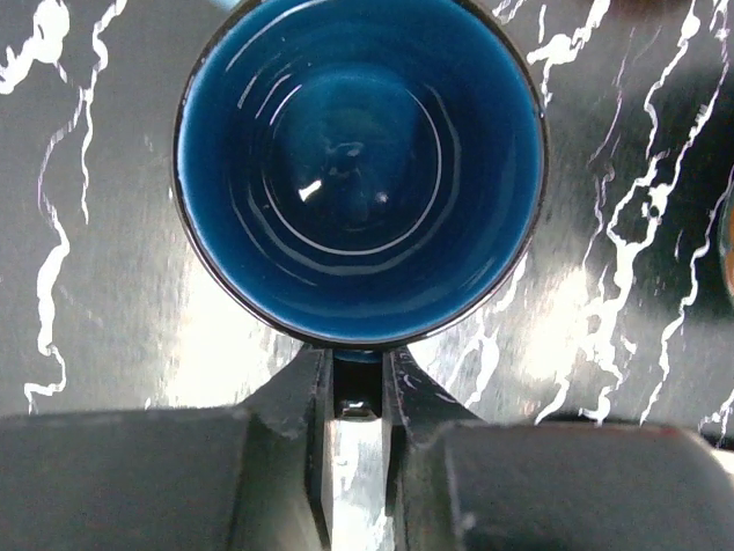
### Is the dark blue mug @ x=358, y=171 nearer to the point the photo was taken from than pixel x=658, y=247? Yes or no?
Yes

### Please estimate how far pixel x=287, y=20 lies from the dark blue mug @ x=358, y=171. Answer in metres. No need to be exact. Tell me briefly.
Taking depth into account, pixel x=287, y=20 and the dark blue mug @ x=358, y=171 are 0.06 metres apart.

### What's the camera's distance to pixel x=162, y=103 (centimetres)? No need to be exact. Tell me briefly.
The range from the camera to pixel x=162, y=103 is 17 centimetres.

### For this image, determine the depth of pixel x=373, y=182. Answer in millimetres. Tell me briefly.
In camera coordinates, pixel x=373, y=182 has a depth of 154 millimetres.

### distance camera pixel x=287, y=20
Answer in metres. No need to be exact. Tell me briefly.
From where the picture was taken, pixel x=287, y=20 is about 0.11 metres away.

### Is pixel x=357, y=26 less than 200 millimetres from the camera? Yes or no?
Yes

